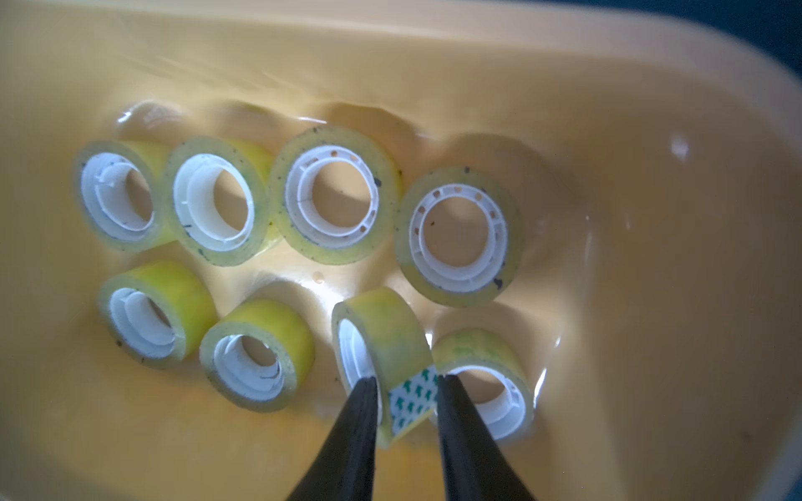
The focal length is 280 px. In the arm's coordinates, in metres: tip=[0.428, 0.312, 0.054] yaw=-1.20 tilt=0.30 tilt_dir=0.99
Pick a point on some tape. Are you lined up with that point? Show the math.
Tape: at (330, 244)
Spot straight below the gripper: (400, 403)
Error right in the image: about -0.032 m
Error up in the image: about 0.046 m
Image right, in the arm's axes = (cos(yaw), sin(yaw)) = (cos(-1.20), sin(-1.20)) = (0.362, -0.932)
Image up, in the arm's axes = (-sin(yaw), cos(yaw)) = (0.932, 0.362)
Move = error right * image right + error up * image up = -0.032 * (0.362, -0.932) + 0.046 * (0.932, 0.362) = (0.031, 0.046) m
Goal = tip + move = (0.428, 0.312) + (0.031, 0.046) = (0.459, 0.358) m
Distance to move = sqrt(0.031^2 + 0.046^2) = 0.055 m
Lined up (within 0.02 m)? 0.055 >= 0.02, so no
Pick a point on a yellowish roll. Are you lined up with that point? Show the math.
Yellowish roll: at (163, 284)
Spot straight below the gripper: (400, 403)
Error right in the image: about -0.113 m
Error up in the image: about 0.024 m
Image right, in the arm's axes = (cos(yaw), sin(yaw)) = (cos(-1.20), sin(-1.20)) = (0.362, -0.932)
Image up, in the arm's axes = (-sin(yaw), cos(yaw)) = (0.932, 0.362)
Move = error right * image right + error up * image up = -0.113 * (0.362, -0.932) + 0.024 * (0.932, 0.362) = (-0.019, 0.114) m
Goal = tip + move = (0.428, 0.312) + (-0.019, 0.114) = (0.409, 0.426) m
Distance to move = sqrt((-0.019)^2 + 0.114^2) = 0.116 m
Lined up (within 0.02 m)? 0.116 >= 0.02, so no
